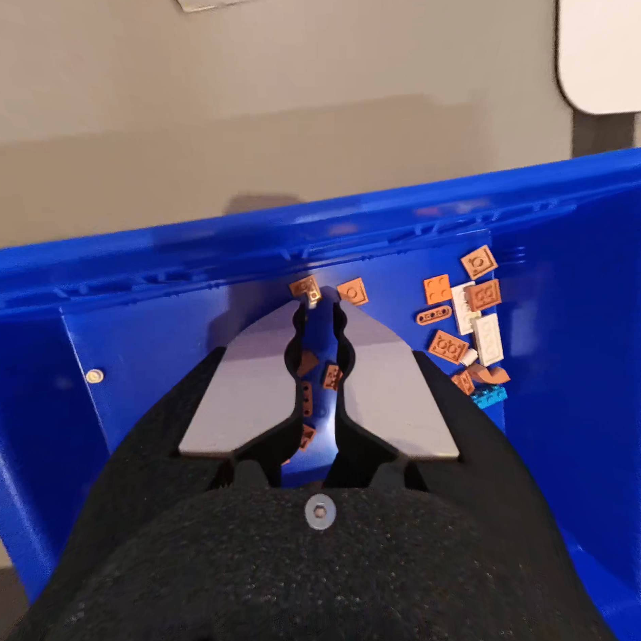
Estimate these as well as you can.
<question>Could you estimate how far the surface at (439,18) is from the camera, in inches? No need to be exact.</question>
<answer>6 in.</answer>
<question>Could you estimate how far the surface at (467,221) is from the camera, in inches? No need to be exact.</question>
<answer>4 in.</answer>
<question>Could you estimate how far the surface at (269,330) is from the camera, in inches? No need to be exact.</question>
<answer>4 in.</answer>
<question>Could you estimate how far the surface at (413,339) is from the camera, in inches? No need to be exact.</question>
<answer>7 in.</answer>
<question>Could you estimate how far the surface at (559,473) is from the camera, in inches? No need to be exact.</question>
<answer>6 in.</answer>
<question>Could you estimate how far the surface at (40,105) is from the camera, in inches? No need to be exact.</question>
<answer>5 in.</answer>
